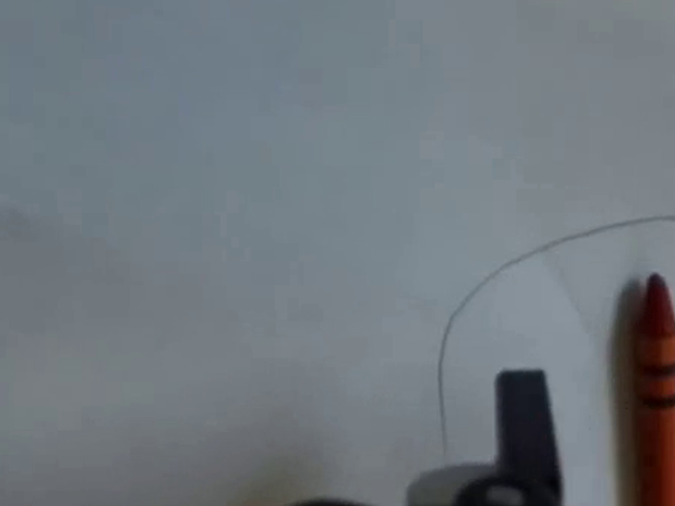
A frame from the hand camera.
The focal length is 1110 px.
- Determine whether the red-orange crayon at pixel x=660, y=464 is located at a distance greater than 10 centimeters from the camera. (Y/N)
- Y
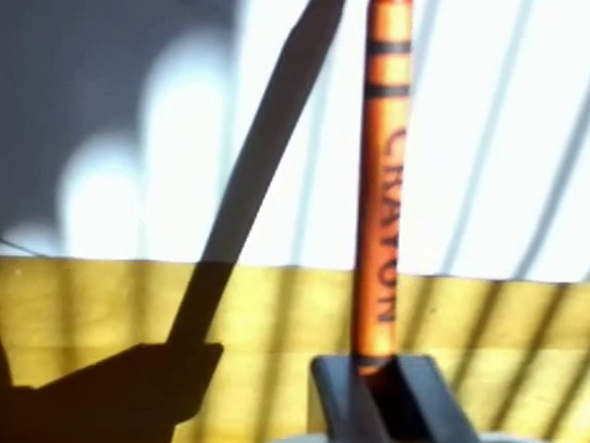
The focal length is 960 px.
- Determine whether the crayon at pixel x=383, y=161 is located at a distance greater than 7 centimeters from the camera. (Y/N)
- Y
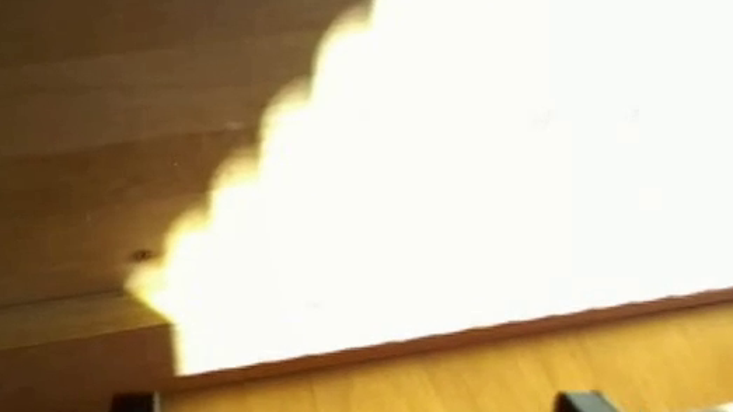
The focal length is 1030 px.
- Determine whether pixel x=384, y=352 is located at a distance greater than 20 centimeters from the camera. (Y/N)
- Y
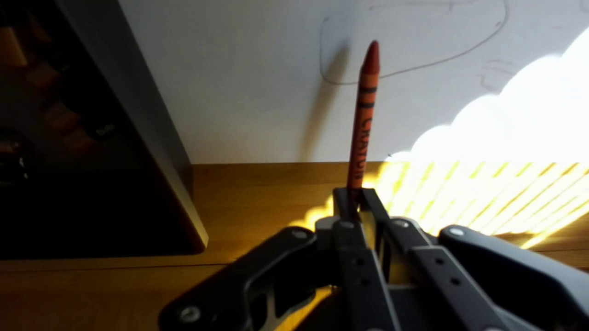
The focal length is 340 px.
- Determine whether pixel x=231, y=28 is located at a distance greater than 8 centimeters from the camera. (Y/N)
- Y
